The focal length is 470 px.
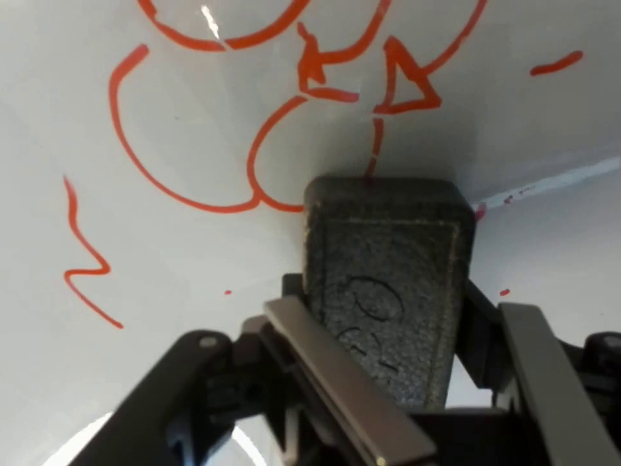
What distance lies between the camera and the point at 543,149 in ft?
0.511

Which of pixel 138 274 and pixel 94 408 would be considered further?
pixel 94 408

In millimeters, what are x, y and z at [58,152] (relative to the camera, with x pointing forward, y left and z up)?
(154, 83, 27)

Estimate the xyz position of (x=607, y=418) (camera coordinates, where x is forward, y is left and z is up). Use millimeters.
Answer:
(85, -52, -32)

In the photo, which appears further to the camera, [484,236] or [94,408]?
[94,408]

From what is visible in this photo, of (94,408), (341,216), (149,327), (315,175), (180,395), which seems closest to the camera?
(180,395)

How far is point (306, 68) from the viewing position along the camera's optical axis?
0.449 feet

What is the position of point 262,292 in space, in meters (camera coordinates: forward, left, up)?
(0.200, 0.020, -0.025)

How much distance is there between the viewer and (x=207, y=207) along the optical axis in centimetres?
17.0

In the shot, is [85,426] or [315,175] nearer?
[315,175]

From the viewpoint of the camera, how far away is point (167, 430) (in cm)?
8.3

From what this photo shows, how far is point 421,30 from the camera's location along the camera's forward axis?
131 mm

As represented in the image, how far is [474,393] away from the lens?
0.742ft

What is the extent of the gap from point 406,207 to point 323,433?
0.227 ft

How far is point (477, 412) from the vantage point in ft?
0.310

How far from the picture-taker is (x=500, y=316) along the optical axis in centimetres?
13.6

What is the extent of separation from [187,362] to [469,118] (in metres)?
0.109

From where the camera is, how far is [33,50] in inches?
5.18

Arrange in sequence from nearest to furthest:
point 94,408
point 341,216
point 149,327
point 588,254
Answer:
point 341,216 → point 588,254 → point 149,327 → point 94,408

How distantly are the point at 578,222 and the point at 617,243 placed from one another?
0.068 ft

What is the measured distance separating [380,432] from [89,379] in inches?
8.34

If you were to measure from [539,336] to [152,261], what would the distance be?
0.138 metres

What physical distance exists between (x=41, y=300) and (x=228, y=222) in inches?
3.81
